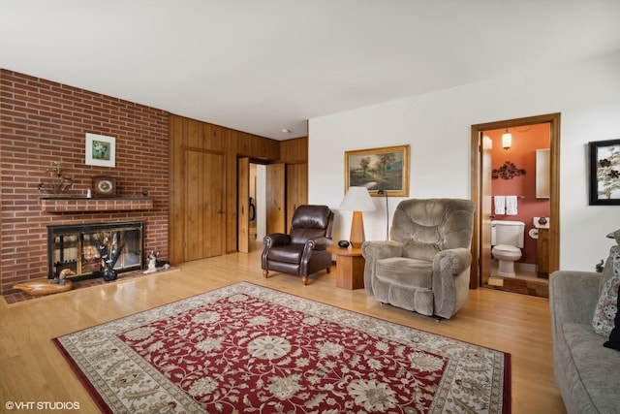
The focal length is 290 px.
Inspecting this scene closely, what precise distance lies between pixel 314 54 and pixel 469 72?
5.57ft

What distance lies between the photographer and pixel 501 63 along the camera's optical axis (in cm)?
286

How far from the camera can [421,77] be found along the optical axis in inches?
126

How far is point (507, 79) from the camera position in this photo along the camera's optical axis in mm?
3170

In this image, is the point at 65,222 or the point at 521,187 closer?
the point at 65,222

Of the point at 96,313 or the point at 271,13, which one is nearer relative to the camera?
the point at 271,13

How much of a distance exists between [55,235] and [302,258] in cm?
294

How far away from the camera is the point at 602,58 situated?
8.97ft

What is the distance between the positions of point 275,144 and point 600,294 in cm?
585

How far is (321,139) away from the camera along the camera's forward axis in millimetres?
4773

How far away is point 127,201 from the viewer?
3.83 m

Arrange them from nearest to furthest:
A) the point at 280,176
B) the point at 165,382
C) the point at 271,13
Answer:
the point at 165,382 → the point at 271,13 → the point at 280,176

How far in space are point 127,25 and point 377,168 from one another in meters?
3.19

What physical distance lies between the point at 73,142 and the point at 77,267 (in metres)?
1.55

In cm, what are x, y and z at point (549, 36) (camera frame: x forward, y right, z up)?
(238, 200, 142)

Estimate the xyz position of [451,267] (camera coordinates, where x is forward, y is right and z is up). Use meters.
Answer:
(2.34, 1.16, -0.49)

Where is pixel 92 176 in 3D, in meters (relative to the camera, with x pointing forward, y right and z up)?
(3.72, -2.83, 0.39)

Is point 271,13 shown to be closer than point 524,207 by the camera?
Yes

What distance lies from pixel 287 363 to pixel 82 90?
4.09m

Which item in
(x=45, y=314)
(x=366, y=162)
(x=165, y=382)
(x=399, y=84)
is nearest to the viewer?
(x=165, y=382)

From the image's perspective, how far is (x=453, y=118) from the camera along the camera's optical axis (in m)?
3.52

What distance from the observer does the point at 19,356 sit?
189 centimetres

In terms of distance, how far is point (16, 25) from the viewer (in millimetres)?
2295
